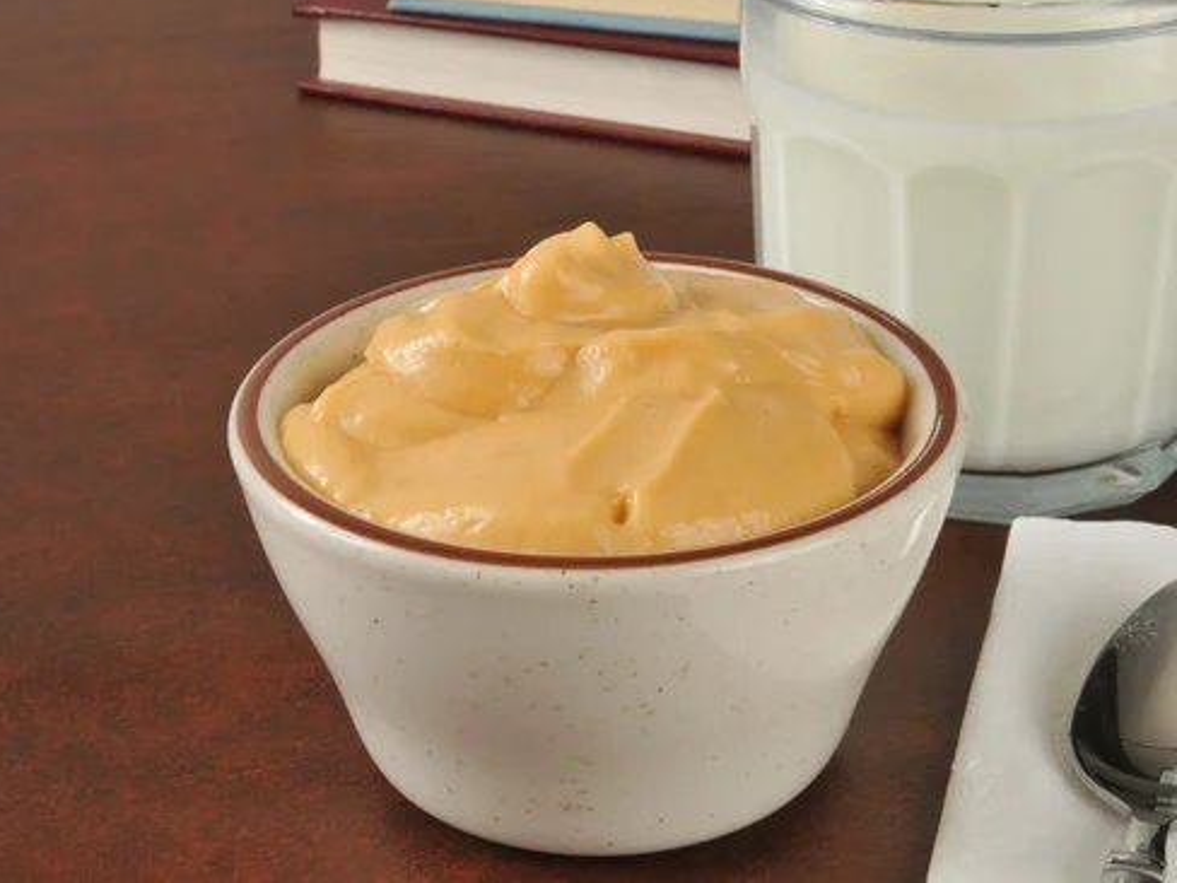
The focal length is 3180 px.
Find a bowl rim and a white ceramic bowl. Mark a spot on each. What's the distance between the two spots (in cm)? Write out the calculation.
Bowl rim: at (637, 558), depth ≈ 41.7 cm
White ceramic bowl: at (599, 633), depth ≈ 41.9 cm
Gap across the image ≈ 1.1 cm
Depth gap = 41.9 - 41.7 = 0.2 cm
Straight-line distance = √(gap across the image² + depth gap²) = √(1.1² + 0.2²) = 1.1 cm
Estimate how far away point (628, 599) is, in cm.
41.6
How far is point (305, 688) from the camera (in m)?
0.494
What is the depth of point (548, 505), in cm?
42.6
